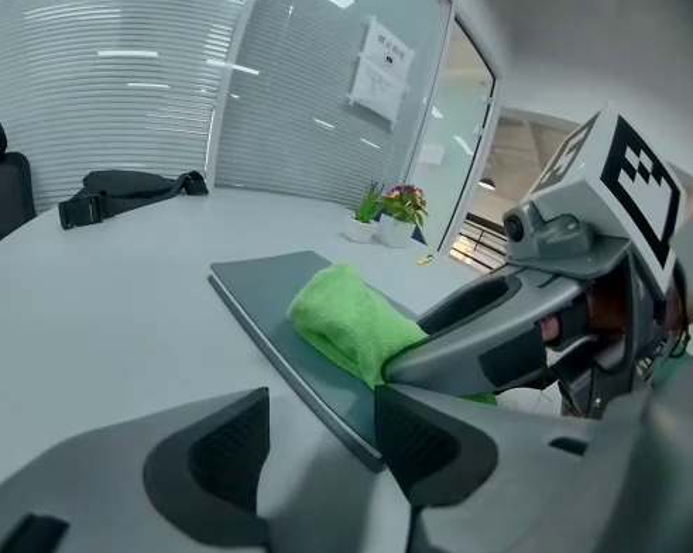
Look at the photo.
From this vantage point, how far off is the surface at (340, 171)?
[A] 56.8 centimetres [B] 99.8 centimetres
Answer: [B]
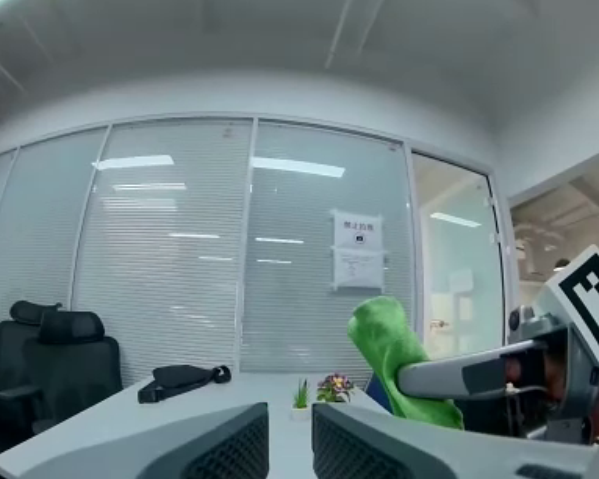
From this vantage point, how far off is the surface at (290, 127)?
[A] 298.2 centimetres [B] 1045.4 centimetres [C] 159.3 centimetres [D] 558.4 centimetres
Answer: [C]
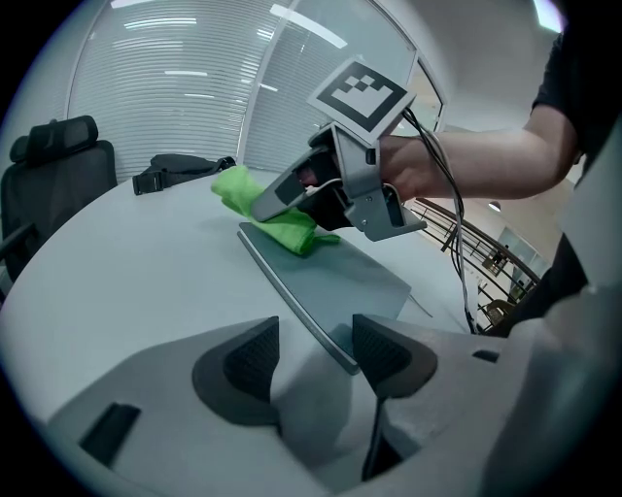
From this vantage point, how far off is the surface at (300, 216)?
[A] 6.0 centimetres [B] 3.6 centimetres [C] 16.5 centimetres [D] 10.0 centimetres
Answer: [C]
